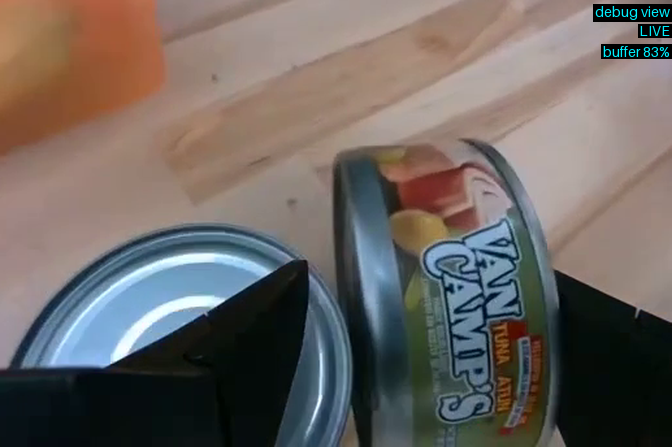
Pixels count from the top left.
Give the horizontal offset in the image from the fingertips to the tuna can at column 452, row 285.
0.3 cm to the right
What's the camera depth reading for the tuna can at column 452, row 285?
7.6 cm
